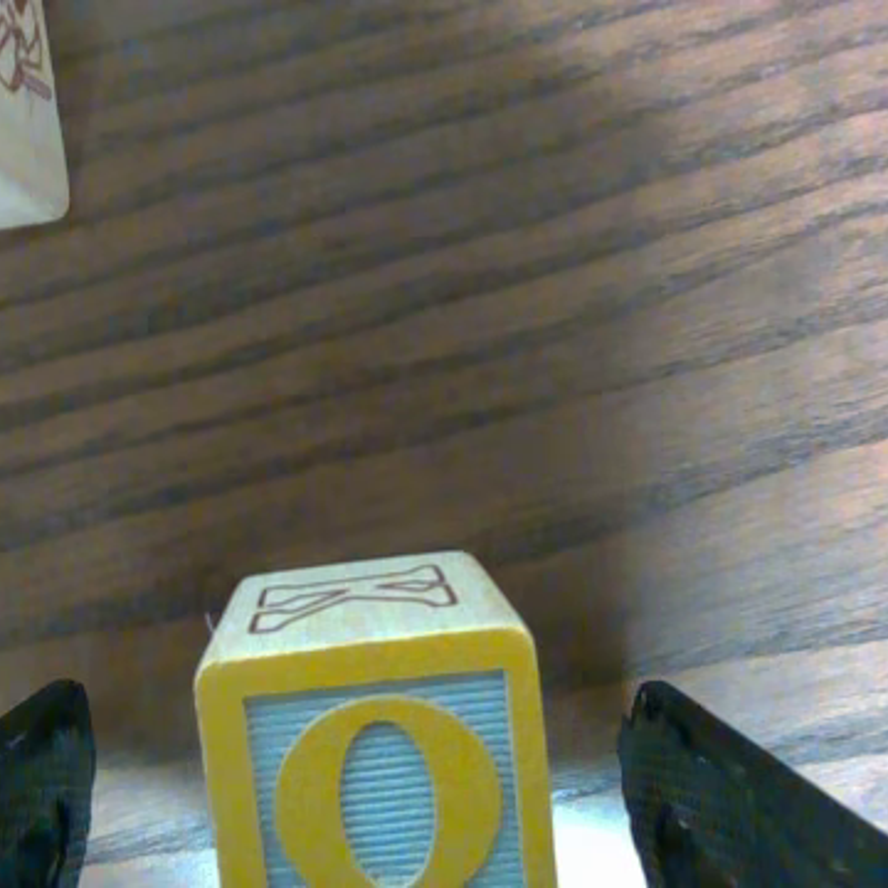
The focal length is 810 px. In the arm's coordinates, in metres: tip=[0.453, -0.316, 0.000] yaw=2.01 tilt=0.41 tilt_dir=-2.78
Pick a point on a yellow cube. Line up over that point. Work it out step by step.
Yellow cube: pixel (371, 699)
Where the gripper would land: (343, 728)
Gap right in the image ≈ 0.001 m
Gap up in the image ≈ 0.013 m
Image right, in the arm's axes = (cos(yaw), sin(yaw)) = (cos(2.01), sin(2.01)) = (-0.425, 0.905)
Image up, in the arm's axes = (-sin(yaw), cos(yaw)) = (-0.905, -0.425)
Move = gap right × image right + gap up × image up = 0.001 × (-0.425, 0.905) + 0.013 × (-0.905, -0.425) = (-0.012, -0.005) m
Goal = tip + move = (0.453, -0.316) + (-0.012, -0.005) = (0.441, -0.321) m
Length of the move = √((-0.012)² + (-0.005)²) = 0.013 m
Lined up before the move (within 0.02 m)? 0.013 < 0.02, so yes
